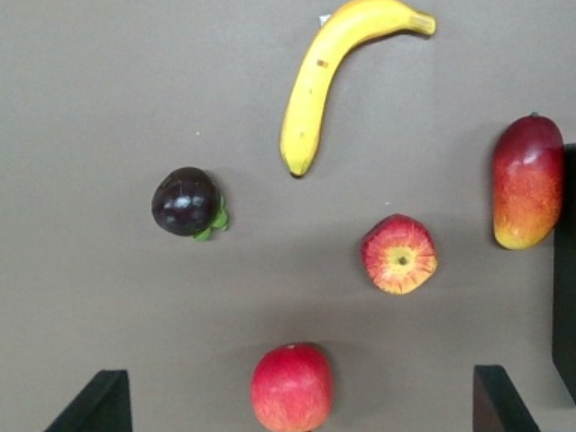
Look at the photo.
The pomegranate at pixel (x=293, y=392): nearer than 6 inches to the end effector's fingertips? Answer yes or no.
no
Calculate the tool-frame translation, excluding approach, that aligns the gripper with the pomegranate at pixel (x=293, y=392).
It's 1.3 inches left and 6.7 inches down in the gripper's frame.
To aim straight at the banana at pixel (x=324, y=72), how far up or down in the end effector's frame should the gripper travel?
Offset is 4.3 inches up.
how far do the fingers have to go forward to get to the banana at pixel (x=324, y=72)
About 14.2 inches along the axis.
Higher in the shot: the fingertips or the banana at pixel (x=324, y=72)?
In the shot, the banana at pixel (x=324, y=72) appears higher than the fingertips.
